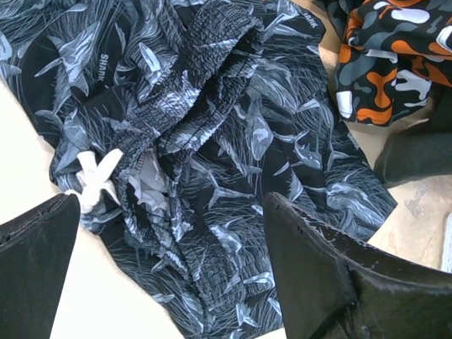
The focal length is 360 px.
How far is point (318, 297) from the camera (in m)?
0.087
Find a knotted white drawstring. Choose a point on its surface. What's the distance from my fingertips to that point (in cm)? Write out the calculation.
Where the fingertips would meet: pixel (169, 202), depth: about 14.8 cm
Knotted white drawstring: pixel (92, 177), depth: about 29.7 cm
Ahead = object depth - fingertip depth = 29.7 - 14.8 = 14.9 cm
Right of the fingertips: about -7.1 cm
Down from the fingertips: about 0.5 cm
Straight-line distance = sqrt(ahead^2 + right^2 + down^2) = sqrt(14.9^2 + (-7.1)^2 + 0.5^2) = 16.5 cm
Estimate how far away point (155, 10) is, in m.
0.293
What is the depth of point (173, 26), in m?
0.285
